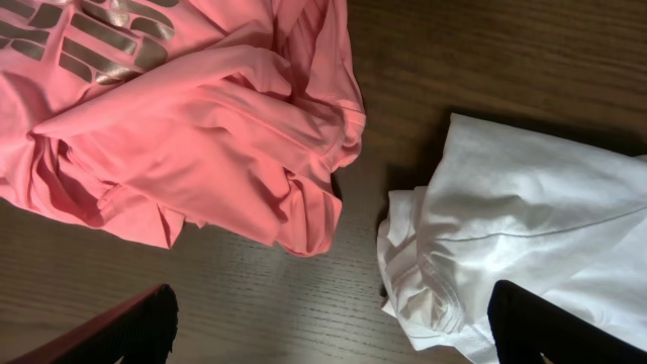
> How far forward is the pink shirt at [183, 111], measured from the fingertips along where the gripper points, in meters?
0.129 meters
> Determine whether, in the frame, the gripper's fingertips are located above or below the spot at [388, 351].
above
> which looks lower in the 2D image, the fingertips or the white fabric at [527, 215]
the fingertips
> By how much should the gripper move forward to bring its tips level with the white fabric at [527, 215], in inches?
4.9 inches
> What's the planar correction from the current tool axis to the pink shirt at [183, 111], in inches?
left: 3.4 inches / up: 0.9 inches
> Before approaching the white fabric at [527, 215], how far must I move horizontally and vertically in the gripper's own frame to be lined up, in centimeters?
right: 14.2 centimeters / down: 5.0 centimeters
